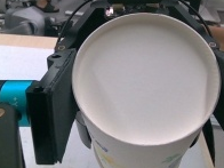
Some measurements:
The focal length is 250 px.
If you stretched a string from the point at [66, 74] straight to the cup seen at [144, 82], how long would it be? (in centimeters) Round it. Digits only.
3
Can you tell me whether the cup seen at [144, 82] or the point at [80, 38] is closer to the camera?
cup seen at [144, 82]
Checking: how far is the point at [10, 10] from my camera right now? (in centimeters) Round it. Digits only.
200
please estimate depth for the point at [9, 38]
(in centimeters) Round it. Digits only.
65
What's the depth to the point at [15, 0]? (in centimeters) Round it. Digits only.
271
